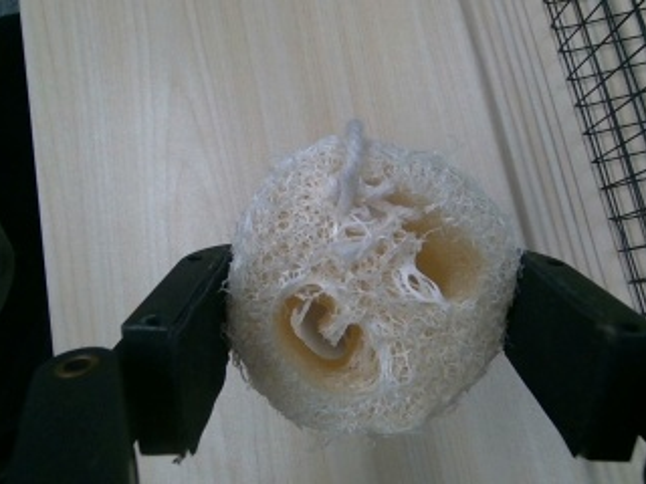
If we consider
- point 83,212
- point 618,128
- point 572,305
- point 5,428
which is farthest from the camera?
point 5,428

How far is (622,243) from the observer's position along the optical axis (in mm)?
185

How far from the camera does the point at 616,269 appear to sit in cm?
18.3

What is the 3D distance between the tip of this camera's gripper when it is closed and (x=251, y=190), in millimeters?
96

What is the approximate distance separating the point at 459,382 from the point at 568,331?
0.02 meters

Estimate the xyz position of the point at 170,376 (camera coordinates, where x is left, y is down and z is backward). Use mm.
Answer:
(23, 20, -65)

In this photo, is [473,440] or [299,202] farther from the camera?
[473,440]

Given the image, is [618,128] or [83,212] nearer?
[618,128]

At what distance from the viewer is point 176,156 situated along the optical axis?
198 mm

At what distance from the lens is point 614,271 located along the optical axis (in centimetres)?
18.3

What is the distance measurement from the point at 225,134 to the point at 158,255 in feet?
0.20

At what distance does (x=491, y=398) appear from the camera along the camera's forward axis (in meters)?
0.18

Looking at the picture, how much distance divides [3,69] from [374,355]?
1.169 feet

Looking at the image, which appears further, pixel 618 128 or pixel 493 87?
pixel 493 87

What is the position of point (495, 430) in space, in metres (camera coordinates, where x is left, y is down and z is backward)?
(-0.069, 0.076, -0.176)

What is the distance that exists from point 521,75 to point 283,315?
0.18 m

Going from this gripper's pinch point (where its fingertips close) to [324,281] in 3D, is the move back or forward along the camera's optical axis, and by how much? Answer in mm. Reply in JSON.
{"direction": "back", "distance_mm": 40}

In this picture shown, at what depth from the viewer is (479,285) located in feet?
0.25

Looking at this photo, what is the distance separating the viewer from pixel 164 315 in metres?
0.07

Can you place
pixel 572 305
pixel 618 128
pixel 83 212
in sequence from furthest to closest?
pixel 83 212 → pixel 618 128 → pixel 572 305

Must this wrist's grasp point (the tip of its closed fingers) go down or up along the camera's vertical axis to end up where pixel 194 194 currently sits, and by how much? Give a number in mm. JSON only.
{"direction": "up", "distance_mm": 27}

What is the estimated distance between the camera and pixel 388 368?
7.4 cm

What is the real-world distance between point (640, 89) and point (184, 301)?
0.704 ft

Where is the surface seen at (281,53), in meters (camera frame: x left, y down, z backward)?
(0.019, -0.088, -0.204)

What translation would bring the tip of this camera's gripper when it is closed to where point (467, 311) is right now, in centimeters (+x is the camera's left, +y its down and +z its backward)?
(-1.6, 0.6, 3.7)

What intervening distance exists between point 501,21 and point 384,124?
75 mm

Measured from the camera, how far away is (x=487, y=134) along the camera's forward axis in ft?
0.64
